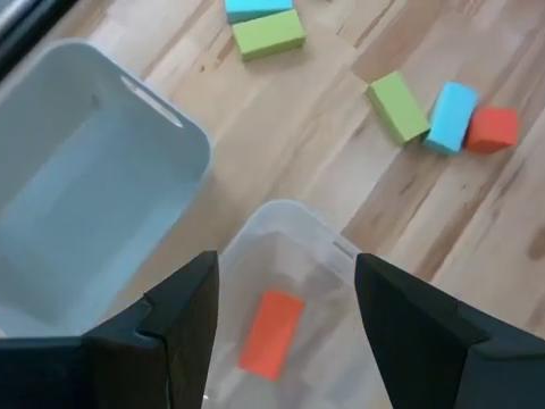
Moving the green block seen at x=270, y=34 over to the red-orange block seen at x=493, y=125 requires a horizontal shift in the frame to the right.
The side of the image the green block seen at x=270, y=34 must move toward to reach the blue block seen at x=455, y=107 is the right.
Along the image's vertical axis, the red-orange block seen at x=493, y=125 is displaced from the green block seen at x=270, y=34 in this direction: down.
